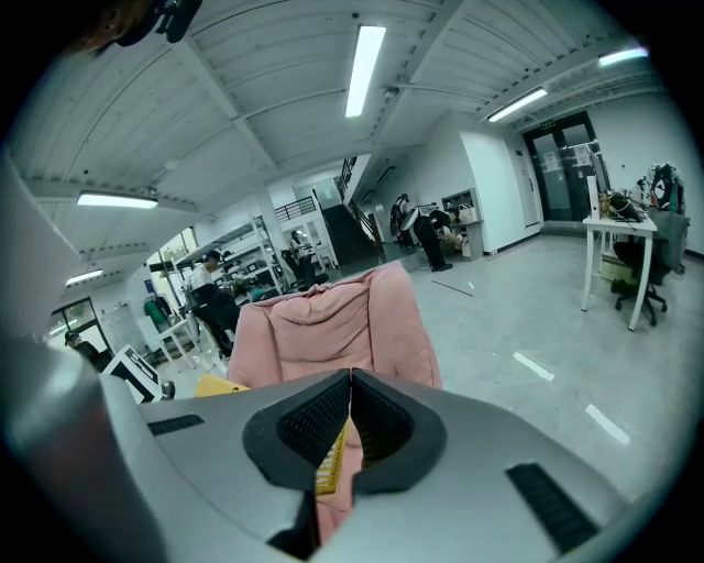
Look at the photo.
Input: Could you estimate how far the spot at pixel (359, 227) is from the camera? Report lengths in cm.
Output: 492.1 centimeters
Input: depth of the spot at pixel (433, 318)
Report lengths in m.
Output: 1.571 meters
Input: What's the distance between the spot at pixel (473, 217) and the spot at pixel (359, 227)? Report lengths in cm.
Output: 322.2 centimeters
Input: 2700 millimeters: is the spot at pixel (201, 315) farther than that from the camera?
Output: no
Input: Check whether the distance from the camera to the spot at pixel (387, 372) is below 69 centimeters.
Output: yes
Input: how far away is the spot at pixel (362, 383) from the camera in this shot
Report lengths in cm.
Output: 8.7 centimeters
